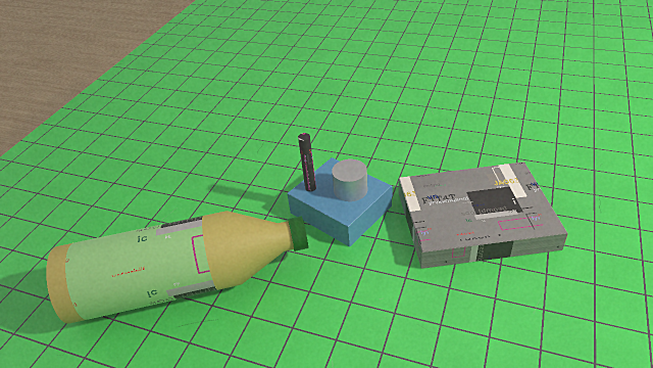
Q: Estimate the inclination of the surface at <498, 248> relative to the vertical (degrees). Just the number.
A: 0
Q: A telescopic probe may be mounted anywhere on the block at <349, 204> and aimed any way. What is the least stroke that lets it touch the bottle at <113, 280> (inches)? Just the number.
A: 1
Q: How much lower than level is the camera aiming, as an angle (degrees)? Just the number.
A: 41
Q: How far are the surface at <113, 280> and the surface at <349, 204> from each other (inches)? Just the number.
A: 9
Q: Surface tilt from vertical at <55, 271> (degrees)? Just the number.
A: 67
